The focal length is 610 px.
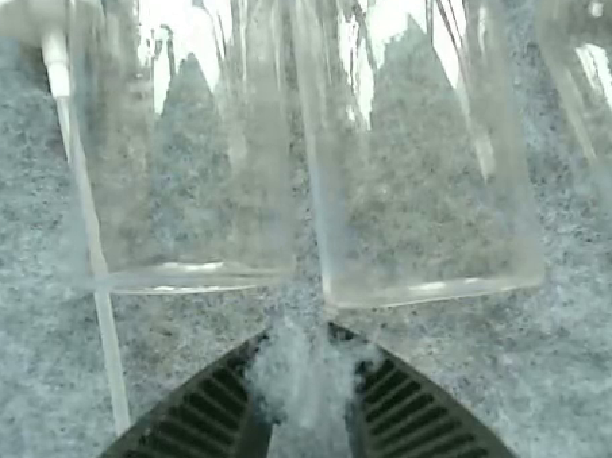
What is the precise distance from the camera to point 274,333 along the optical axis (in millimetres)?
130

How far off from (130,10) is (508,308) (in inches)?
4.41

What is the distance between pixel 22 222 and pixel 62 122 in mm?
25

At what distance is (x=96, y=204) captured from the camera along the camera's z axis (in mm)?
142

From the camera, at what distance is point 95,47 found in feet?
0.48

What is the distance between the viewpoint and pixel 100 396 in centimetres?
13.6

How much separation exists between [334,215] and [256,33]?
0.05m

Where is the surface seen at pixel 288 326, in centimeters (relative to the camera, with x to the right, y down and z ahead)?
(-0.4, 2.1, 13.3)

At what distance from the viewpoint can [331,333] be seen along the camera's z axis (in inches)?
5.11

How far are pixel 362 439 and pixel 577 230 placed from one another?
0.241 feet

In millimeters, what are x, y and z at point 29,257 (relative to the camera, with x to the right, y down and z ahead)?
(-63, 7, 141)

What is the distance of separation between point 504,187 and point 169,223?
7.7 cm

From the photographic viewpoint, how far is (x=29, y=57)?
0.488 ft

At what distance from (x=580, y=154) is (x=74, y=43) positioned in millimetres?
121

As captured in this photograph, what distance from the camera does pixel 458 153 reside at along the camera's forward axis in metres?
0.14

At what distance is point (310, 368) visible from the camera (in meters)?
0.12

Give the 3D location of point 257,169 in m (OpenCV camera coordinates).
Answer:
(-0.011, -0.014, 0.142)

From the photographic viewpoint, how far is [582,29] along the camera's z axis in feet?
0.47
